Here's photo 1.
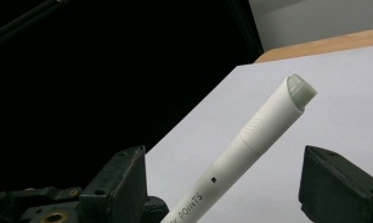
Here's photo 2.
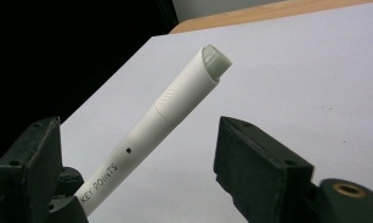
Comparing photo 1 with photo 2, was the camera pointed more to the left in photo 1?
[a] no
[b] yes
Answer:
b
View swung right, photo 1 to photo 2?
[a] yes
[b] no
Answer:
a
